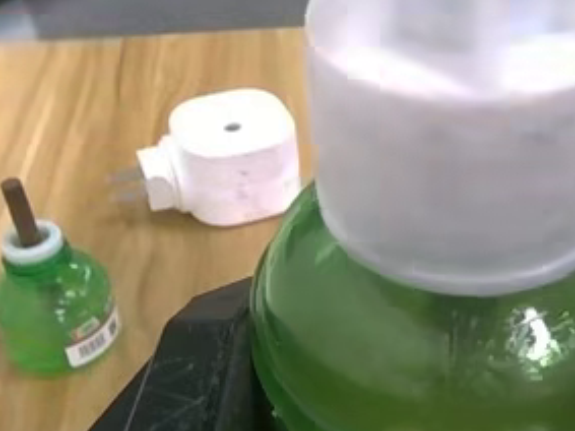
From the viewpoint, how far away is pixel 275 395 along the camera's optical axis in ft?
0.24

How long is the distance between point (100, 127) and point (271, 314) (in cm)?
41.0

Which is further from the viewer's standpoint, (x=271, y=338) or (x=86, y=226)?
(x=86, y=226)

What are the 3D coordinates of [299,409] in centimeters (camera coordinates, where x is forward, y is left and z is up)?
(7.1, -0.1, -1.7)

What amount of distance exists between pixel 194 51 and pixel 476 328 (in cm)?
48.3

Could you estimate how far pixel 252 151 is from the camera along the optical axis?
369 millimetres

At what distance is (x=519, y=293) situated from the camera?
62mm

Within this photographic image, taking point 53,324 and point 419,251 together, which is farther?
point 53,324

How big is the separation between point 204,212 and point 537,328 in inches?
12.99

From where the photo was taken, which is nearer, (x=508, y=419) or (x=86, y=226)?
(x=508, y=419)

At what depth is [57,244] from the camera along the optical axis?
12.19 inches

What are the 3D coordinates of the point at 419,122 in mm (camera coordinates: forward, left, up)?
(55, -9, 6)

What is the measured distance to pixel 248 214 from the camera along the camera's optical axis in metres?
0.39

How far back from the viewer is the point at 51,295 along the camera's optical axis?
31.2cm

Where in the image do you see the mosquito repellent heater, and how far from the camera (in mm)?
(228, 157), 367 mm

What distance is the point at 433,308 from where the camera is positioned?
0.206 feet

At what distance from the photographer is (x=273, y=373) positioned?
73 millimetres
